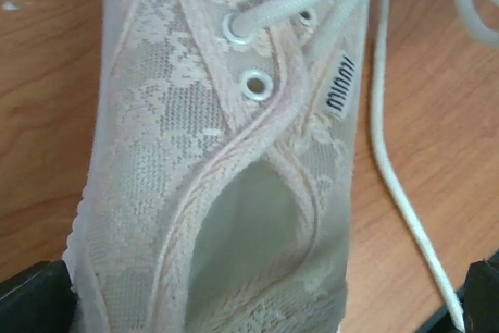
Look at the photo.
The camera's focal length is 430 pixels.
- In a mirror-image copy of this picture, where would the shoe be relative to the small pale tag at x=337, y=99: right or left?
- Right
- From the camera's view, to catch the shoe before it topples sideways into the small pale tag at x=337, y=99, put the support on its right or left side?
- Right
